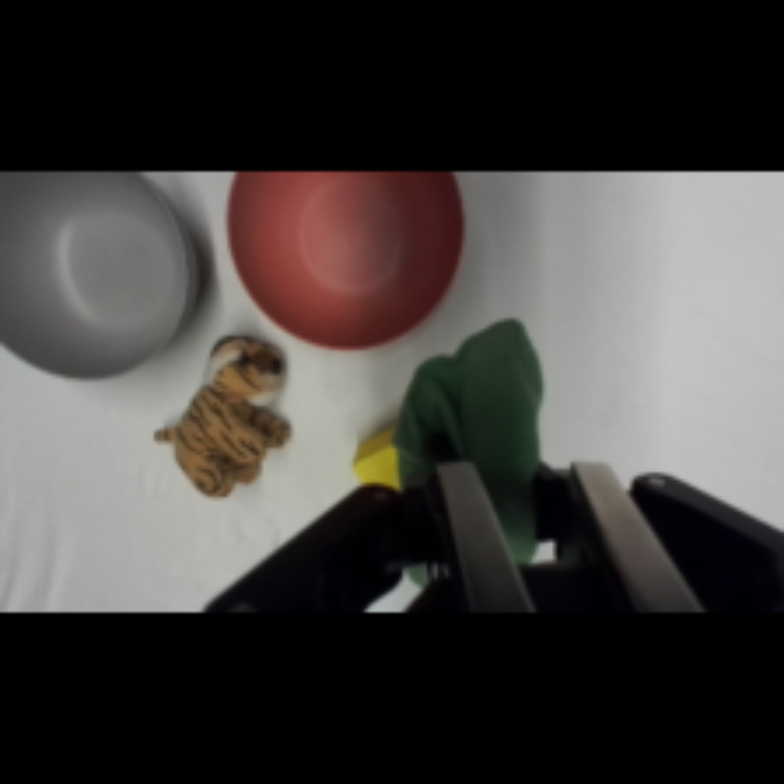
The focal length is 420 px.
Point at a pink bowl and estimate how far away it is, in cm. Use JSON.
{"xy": [341, 260], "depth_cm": 36.5}
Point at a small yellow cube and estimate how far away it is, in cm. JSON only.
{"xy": [376, 460], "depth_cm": 35.8}
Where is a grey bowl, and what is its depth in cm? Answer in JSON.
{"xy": [99, 274], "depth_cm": 37.0}
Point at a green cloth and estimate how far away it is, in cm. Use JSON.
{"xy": [481, 407], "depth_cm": 13.1}
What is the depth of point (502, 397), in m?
0.130
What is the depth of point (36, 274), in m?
0.355
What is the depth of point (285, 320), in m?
0.333
